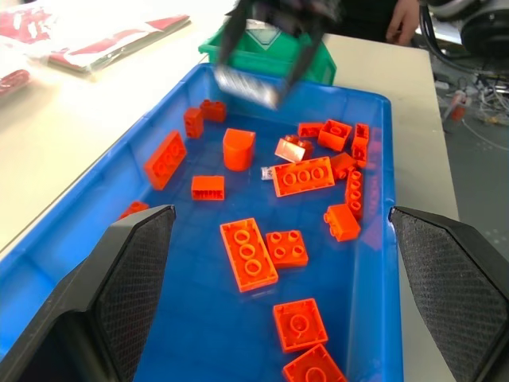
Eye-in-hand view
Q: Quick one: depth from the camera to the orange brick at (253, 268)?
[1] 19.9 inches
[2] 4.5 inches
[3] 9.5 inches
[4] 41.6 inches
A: 3
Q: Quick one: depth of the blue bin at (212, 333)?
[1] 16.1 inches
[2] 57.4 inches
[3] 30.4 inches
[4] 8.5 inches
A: 4
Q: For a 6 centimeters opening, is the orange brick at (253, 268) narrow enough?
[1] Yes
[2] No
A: 1
